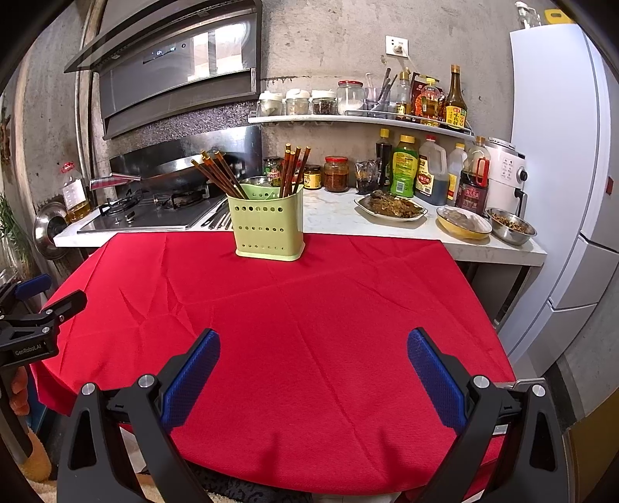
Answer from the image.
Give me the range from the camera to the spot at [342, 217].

approx. 66.3 centimeters

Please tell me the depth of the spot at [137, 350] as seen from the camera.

approx. 27.4 centimeters

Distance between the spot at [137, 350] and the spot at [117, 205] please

approx. 91.2 centimeters

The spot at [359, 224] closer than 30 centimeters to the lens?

no

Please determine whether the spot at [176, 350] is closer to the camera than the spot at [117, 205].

yes

